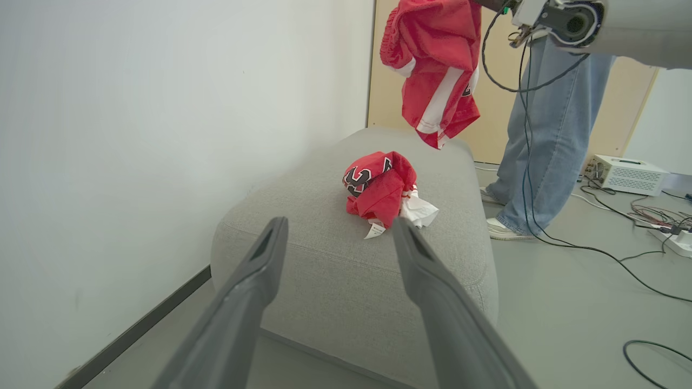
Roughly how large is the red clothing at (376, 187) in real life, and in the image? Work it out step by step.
Real size ≈ 12.6 cm
Edges: (364, 218), (391, 152)
Apparent size = √((391 - 364)² + (218 - 152)²) = 71 px
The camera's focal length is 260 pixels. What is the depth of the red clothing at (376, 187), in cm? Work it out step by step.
Depth = focal length · real size / apparent size = 260 · 12.6 / 71 = 46.1 cm
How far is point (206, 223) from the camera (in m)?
0.852
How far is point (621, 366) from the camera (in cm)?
62.2
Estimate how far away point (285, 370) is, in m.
0.633
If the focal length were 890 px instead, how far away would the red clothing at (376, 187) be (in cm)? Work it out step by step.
Depth = focal length · real size / apparent size = 890 · 12.6 / 71 = 157.9 cm
